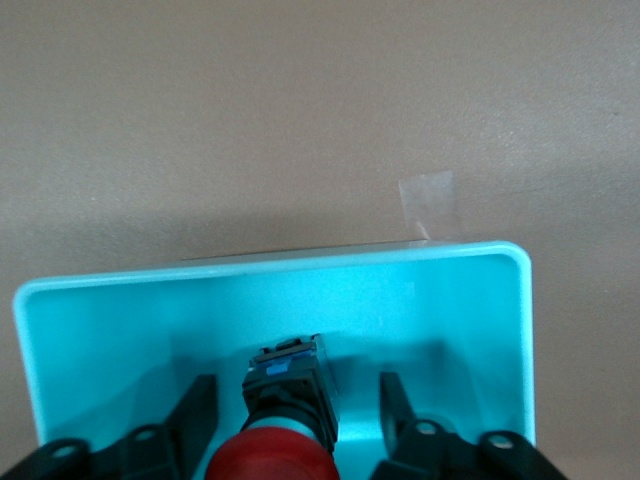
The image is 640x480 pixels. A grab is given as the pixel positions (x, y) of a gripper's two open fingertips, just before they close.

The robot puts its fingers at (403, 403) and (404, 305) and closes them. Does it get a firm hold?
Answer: No

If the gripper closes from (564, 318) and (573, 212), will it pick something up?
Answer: No

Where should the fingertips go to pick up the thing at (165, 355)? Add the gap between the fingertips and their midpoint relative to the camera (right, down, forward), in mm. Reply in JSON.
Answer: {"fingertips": [[295, 220], [298, 285]], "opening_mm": 27, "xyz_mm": [-11, 4, 161]}

